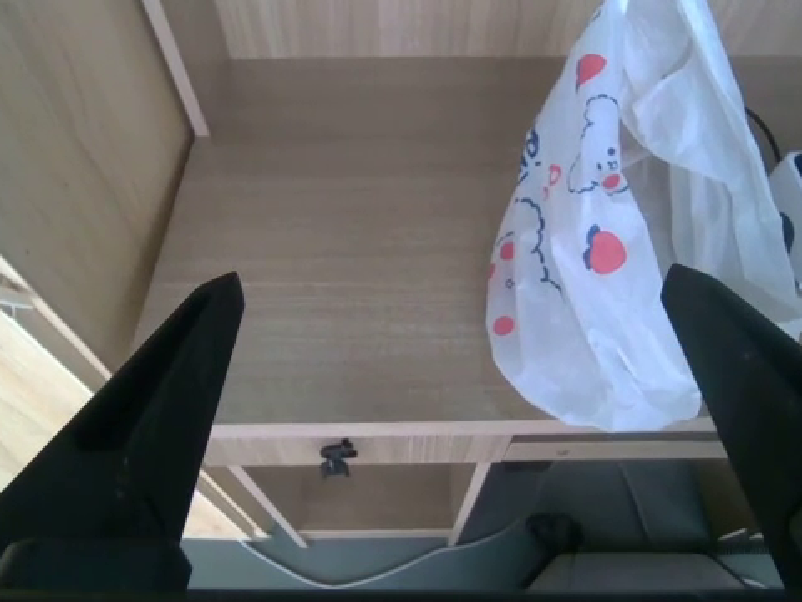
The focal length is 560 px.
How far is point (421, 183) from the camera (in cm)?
56.6
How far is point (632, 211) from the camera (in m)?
0.337
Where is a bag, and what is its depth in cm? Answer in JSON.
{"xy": [587, 352], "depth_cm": 37.0}
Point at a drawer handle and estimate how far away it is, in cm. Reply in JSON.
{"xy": [338, 452], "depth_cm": 46.1}
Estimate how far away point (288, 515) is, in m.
0.862
